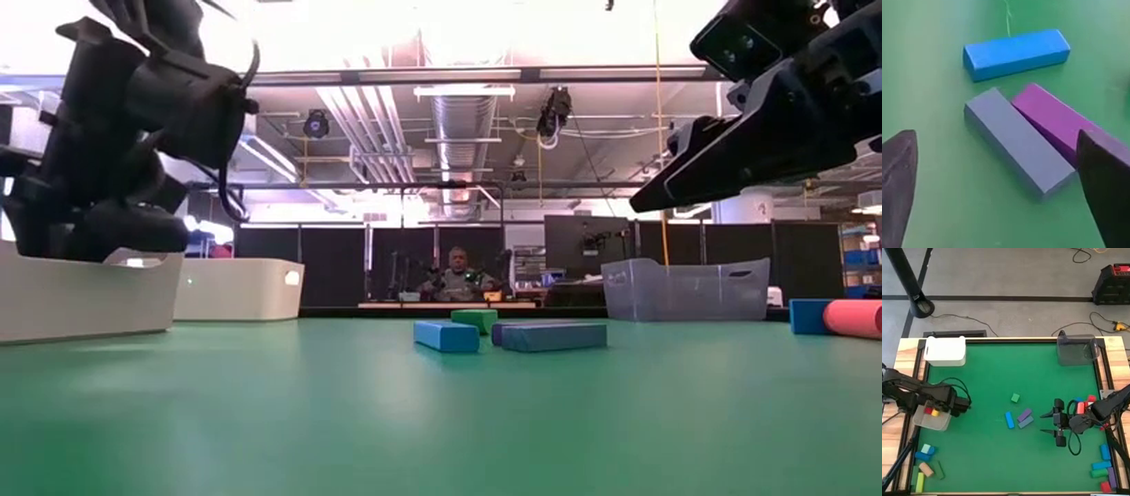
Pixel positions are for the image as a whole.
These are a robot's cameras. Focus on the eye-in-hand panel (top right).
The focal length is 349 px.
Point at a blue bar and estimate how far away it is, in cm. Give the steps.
Pixel: (1018, 53)
Opposite edges: (964, 64), (1069, 45)
Apparent span = √((1069 - 964)² + (64 - 45)²) = 107 px
Actual span ≈ 7.9 cm
Depth = focal length × actual span / apparent span = 349 × 7.9 / 107 = 25.8 cm
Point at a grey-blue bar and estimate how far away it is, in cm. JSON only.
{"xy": [1019, 141], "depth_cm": 20.2}
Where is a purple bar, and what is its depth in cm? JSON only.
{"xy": [1057, 120], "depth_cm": 21.2}
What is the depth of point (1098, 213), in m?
0.094
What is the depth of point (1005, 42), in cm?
25.6
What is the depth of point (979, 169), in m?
0.205
